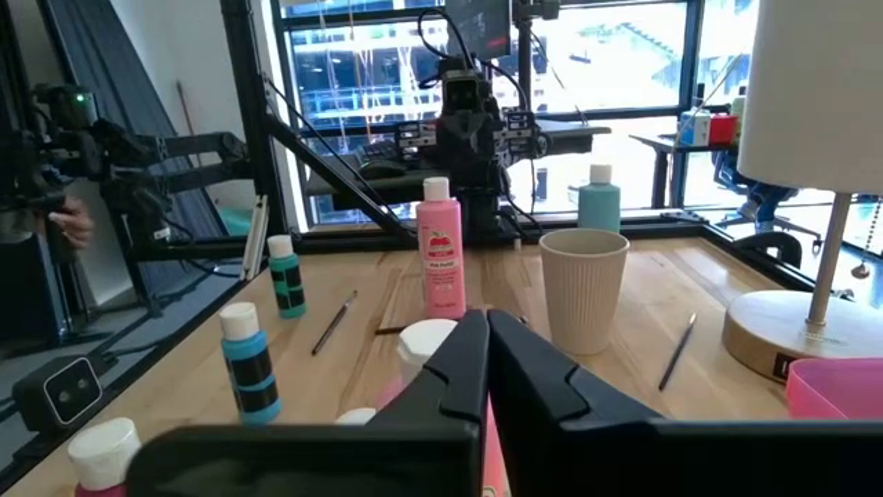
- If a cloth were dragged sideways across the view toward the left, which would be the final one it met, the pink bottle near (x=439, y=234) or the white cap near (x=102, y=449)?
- the white cap
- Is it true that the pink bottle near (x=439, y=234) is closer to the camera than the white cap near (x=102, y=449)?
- no
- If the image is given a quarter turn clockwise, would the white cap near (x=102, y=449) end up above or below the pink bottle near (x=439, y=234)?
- above
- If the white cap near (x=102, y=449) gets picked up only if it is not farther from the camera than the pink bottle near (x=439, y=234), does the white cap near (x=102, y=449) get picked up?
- yes
